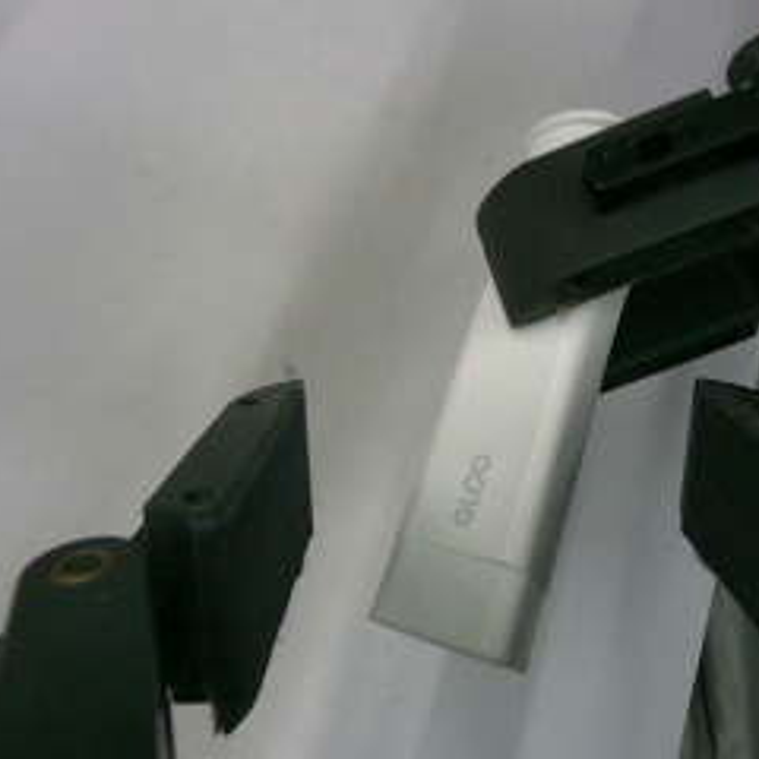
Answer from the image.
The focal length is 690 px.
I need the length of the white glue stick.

4.6 cm

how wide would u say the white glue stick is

2.0 cm

